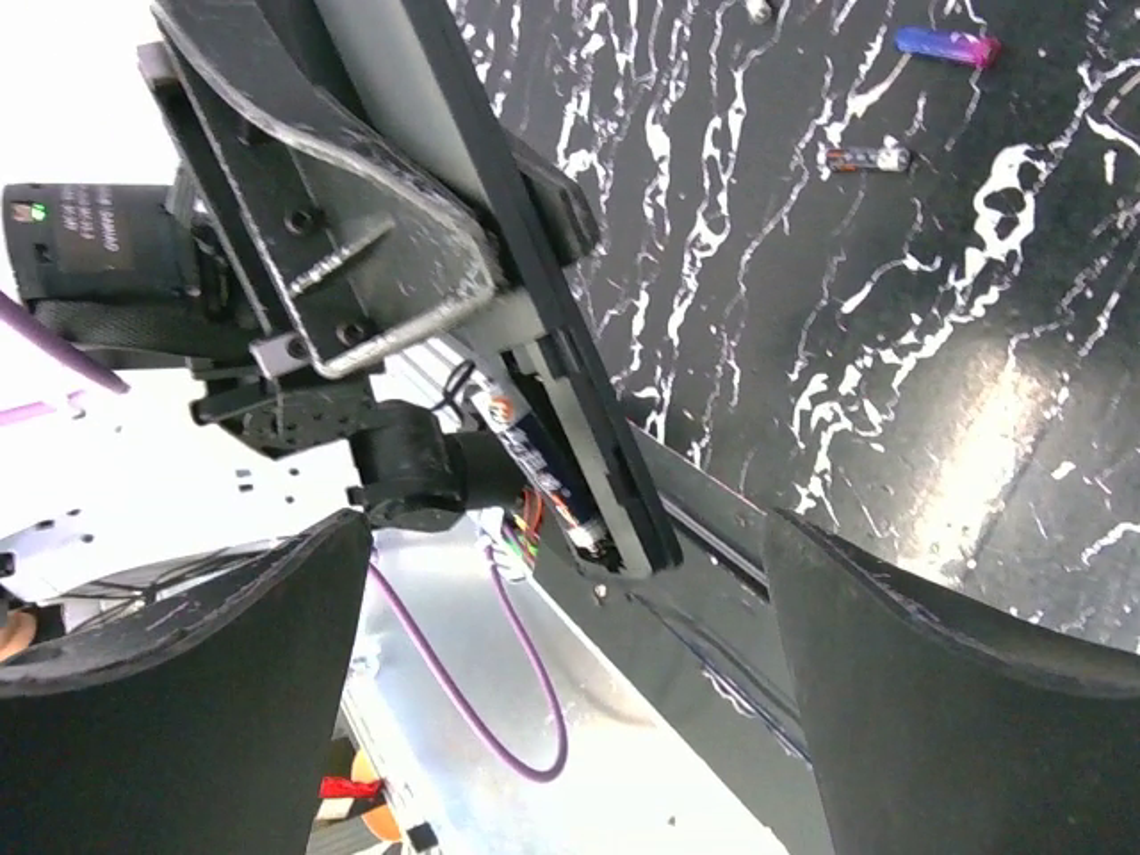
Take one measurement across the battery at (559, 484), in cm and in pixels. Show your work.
Actual size ≈ 4.4 cm
Edges: (485, 381), (602, 545)
Apparent size = √((602 - 485)² + (545 - 381)²) = 201 px
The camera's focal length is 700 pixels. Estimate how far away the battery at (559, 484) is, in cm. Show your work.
Depth = focal length · actual size / apparent size = 700 · 4.4 / 201 = 15.3 cm
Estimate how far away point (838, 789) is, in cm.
10.7
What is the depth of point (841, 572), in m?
0.105
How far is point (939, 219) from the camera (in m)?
0.304
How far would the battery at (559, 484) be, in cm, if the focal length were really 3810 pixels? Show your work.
Depth = focal length · actual size / apparent size = 3810 · 4.4 / 201 = 83.4 cm
